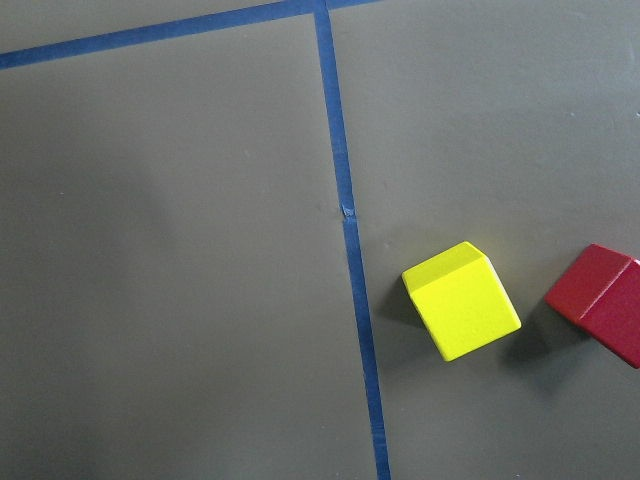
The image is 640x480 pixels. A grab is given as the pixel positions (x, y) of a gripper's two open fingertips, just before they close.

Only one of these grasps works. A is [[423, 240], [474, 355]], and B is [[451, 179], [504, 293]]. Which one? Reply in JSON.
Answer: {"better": "A", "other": "finger_hits_object"}

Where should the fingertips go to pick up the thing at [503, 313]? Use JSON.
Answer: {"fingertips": [[403, 320], [508, 271]]}

